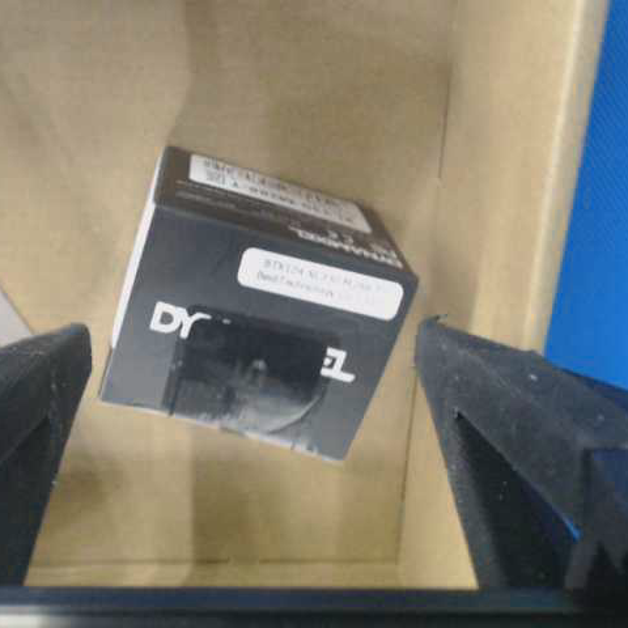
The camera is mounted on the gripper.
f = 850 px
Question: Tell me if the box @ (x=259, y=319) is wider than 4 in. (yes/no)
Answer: no

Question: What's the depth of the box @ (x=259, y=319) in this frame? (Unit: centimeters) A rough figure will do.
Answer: approximately 18 cm

